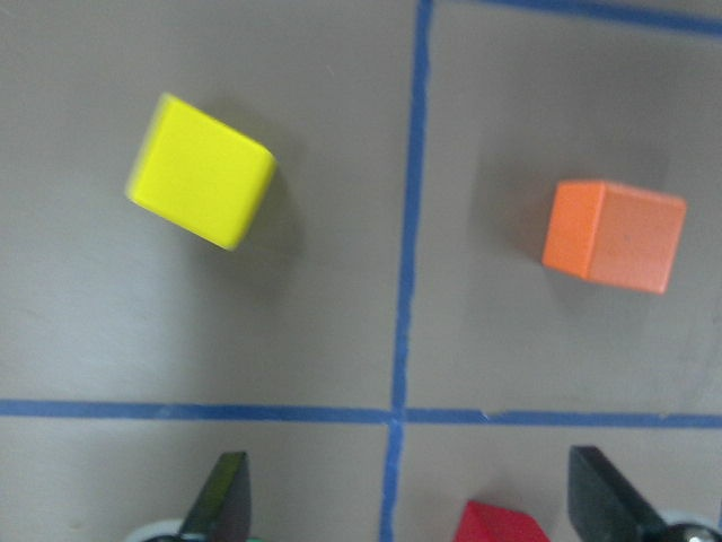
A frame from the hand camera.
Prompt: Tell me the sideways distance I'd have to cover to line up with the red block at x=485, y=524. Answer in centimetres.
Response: Right by 6.0 cm

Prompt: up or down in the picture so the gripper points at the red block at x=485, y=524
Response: Down

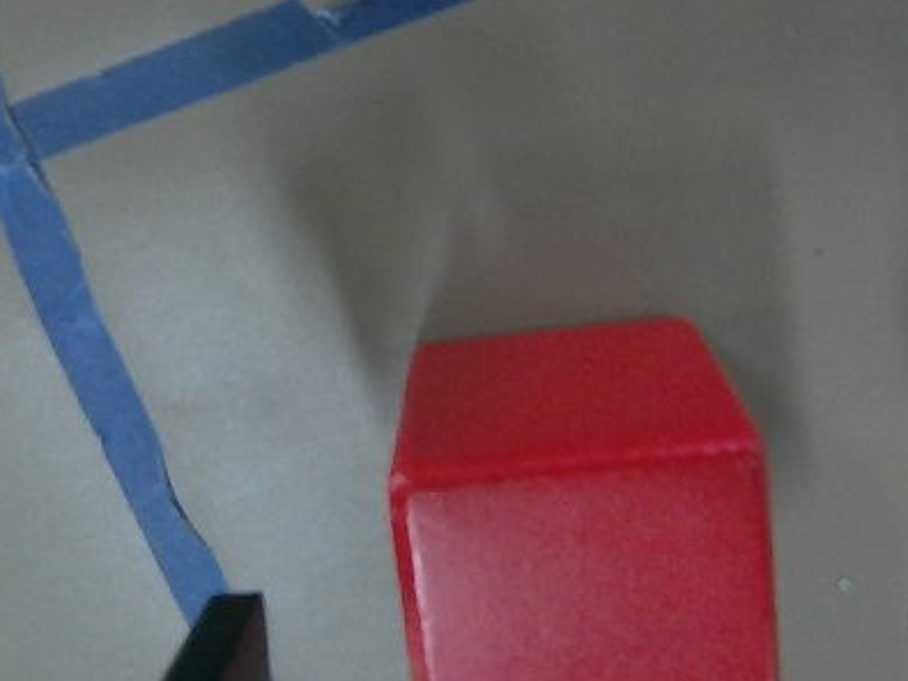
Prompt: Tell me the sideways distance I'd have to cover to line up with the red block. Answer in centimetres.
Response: Left by 0.2 cm

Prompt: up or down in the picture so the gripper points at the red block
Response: Up

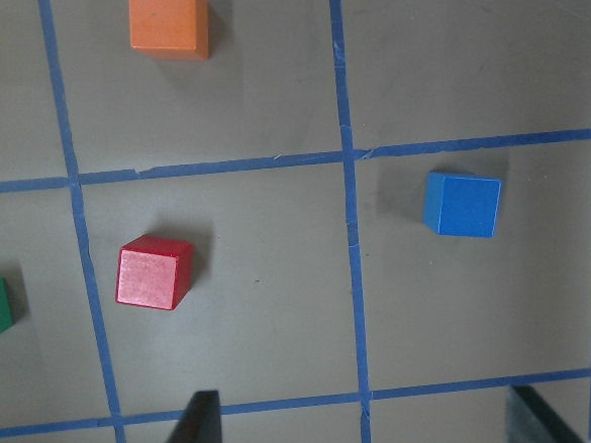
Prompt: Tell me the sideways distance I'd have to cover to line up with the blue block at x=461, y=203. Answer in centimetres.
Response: Right by 9.8 cm

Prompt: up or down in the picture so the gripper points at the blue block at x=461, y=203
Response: Up

